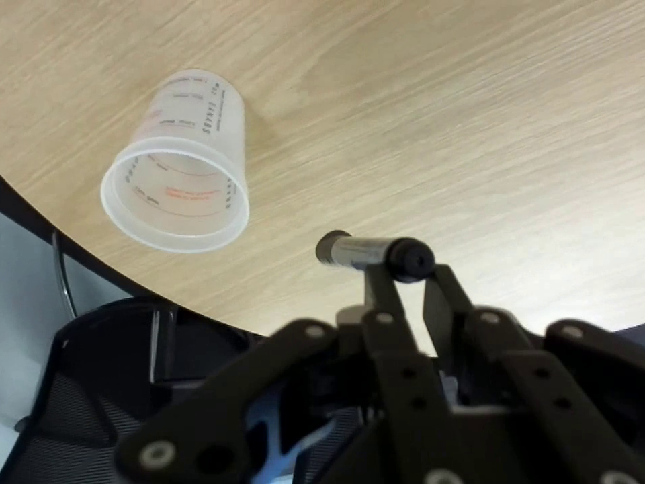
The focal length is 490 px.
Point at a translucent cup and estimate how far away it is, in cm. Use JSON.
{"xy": [174, 185], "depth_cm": 36.7}
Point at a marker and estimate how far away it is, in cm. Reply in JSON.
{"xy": [404, 253], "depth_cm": 16.1}
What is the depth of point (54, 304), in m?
1.33
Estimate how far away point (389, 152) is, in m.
0.42
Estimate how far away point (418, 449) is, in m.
0.07
